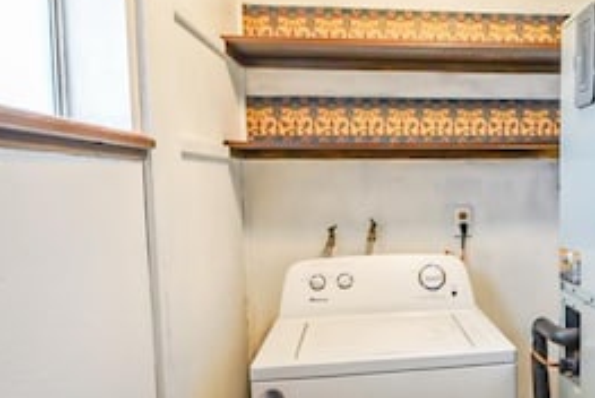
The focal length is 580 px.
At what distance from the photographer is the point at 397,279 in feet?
6.98

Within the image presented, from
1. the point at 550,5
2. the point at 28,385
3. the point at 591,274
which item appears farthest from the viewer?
the point at 550,5

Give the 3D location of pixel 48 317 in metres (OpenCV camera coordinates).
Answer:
(-0.35, 0.18, 1.00)

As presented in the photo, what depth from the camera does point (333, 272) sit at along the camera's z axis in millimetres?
2164

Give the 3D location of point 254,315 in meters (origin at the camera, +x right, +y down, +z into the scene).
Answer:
(-0.14, 0.46, 2.37)

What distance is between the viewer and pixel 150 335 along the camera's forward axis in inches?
54.0

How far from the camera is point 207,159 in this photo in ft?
6.28

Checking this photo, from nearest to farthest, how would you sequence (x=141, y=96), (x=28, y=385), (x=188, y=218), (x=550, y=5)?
(x=28, y=385), (x=141, y=96), (x=188, y=218), (x=550, y=5)

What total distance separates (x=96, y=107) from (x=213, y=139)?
62 cm

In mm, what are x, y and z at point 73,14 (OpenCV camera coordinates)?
(-422, -371, 1390)

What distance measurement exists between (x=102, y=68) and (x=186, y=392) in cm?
77

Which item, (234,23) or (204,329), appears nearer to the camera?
(204,329)

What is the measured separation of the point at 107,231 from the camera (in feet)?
3.98

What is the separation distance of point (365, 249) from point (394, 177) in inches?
12.2

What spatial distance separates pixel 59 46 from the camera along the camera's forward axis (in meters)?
1.39

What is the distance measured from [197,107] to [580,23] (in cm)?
109

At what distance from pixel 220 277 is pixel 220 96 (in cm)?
60

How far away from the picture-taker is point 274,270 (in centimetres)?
236

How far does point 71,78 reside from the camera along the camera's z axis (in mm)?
1396

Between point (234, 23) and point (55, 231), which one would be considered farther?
point (234, 23)

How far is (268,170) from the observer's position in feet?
7.79

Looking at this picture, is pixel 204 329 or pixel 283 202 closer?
pixel 204 329

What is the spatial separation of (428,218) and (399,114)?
429mm
